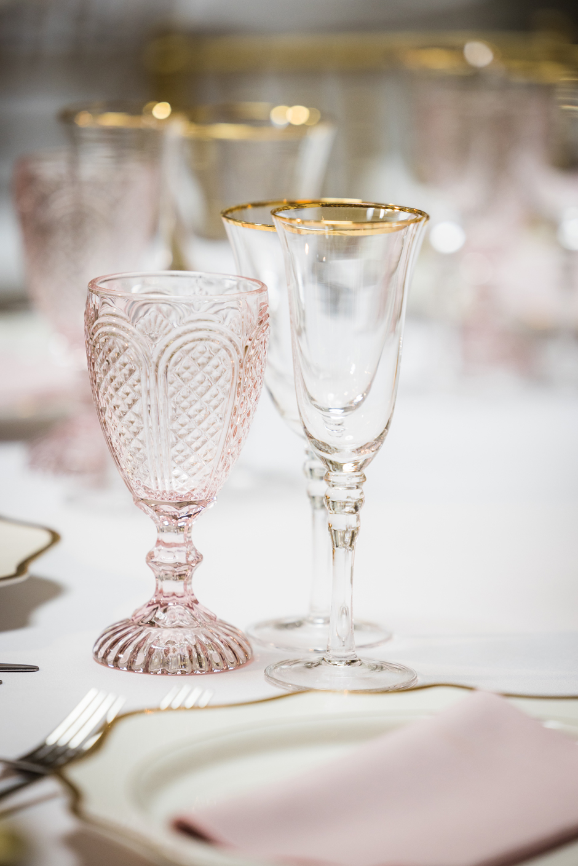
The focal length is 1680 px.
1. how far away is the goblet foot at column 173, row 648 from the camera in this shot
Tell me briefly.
The goblet foot at column 173, row 648 is at a depth of 74.6cm.
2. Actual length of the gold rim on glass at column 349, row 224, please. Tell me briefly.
Taking its longest dimension, the gold rim on glass at column 349, row 224 measures about 6.6cm.
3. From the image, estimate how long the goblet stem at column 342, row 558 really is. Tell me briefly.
At full length, the goblet stem at column 342, row 558 measures close to 8.4cm.
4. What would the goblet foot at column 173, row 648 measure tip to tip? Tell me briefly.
End to end, the goblet foot at column 173, row 648 spans about 6.9cm.
